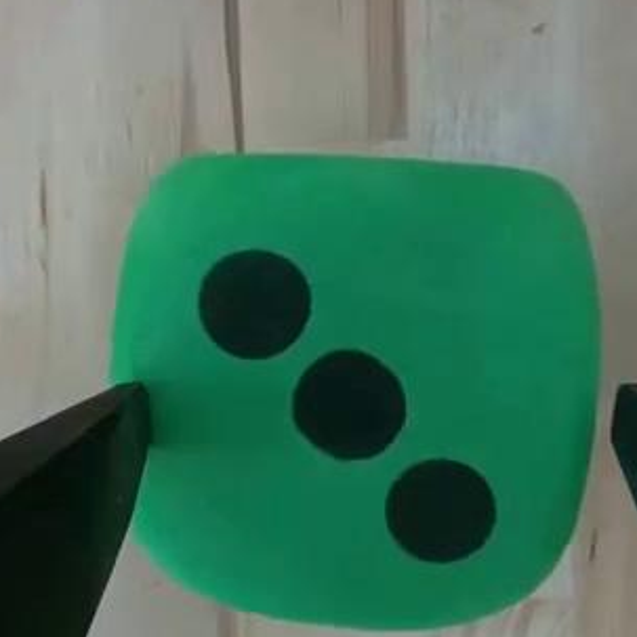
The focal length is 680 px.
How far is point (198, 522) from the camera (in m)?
0.110
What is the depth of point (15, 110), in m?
0.183
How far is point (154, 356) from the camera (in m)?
0.109
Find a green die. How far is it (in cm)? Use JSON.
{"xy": [356, 329], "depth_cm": 10.8}
